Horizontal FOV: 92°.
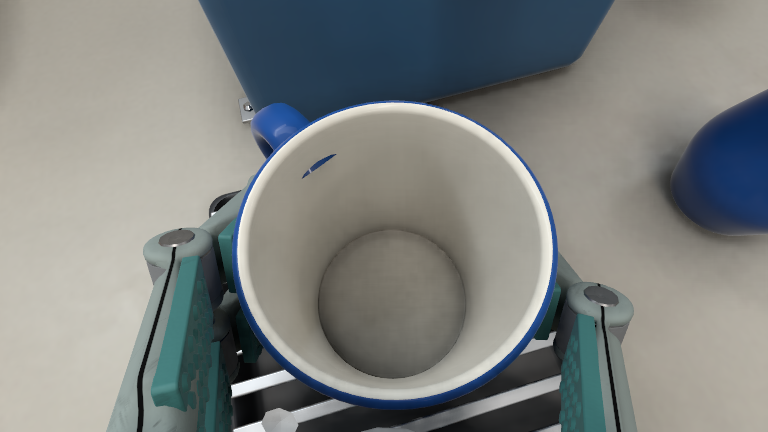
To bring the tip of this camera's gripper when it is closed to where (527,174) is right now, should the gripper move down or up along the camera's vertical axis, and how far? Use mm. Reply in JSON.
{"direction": "up", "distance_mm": 22}

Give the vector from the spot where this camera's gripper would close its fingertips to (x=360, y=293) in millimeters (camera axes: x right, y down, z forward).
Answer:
(-14, 25, 42)

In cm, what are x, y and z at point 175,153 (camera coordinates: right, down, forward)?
(-14.4, -4.3, 25.9)

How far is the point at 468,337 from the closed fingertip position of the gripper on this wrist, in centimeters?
4.5

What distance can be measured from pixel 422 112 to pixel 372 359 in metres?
0.109

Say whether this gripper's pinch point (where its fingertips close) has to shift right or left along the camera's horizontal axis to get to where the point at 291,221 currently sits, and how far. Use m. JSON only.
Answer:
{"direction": "left", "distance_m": 0.033}

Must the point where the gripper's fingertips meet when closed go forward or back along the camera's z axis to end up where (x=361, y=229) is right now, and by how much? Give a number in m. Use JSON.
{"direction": "forward", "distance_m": 0.046}

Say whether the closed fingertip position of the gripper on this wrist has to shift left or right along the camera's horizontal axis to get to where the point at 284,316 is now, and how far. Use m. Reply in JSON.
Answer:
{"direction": "left", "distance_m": 0.031}

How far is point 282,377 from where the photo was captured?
0.564 ft

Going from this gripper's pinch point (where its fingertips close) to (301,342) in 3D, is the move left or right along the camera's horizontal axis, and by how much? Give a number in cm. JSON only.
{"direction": "left", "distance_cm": 2.6}

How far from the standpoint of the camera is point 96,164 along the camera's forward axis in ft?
0.841

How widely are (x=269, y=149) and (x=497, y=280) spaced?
98 mm

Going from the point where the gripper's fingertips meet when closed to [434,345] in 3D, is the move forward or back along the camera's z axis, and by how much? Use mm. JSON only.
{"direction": "forward", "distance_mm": 32}

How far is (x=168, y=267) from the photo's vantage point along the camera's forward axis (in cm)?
8.1

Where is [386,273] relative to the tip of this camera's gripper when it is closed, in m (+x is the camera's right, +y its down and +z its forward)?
(-0.002, 0.016, 0.046)

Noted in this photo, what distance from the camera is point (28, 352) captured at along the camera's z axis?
20.8 centimetres

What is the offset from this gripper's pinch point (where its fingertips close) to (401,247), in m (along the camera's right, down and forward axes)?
(0.005, 0.004, 0.051)

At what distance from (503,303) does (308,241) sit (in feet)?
0.241

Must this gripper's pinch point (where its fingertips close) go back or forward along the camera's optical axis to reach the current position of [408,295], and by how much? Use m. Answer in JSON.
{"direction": "forward", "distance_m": 0.041}

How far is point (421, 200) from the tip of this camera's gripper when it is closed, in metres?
0.030
